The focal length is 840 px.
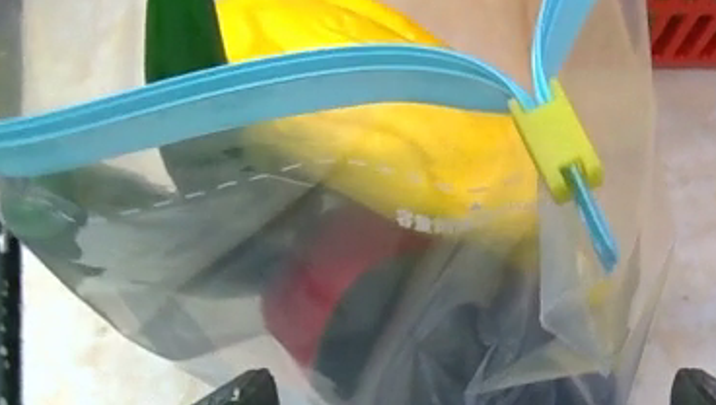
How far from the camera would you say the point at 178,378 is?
37.1cm

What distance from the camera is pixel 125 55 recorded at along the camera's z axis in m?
0.44

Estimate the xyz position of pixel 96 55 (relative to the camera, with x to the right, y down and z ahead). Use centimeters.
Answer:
(-12.4, -7.0, 44.2)

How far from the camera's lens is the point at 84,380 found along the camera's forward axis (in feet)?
1.21

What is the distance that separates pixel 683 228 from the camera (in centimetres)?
41.4

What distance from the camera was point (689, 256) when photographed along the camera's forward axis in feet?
1.34

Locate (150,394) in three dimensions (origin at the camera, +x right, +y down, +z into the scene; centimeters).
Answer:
(-8.6, 8.2, 36.8)

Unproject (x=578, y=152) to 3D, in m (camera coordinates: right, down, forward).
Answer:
(0.031, -0.007, 0.114)

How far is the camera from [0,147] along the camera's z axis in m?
0.14

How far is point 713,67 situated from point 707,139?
0.05 meters

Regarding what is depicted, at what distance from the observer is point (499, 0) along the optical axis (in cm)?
47.2

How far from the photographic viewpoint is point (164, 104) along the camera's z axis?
0.13 metres

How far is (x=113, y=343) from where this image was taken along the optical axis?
377 millimetres
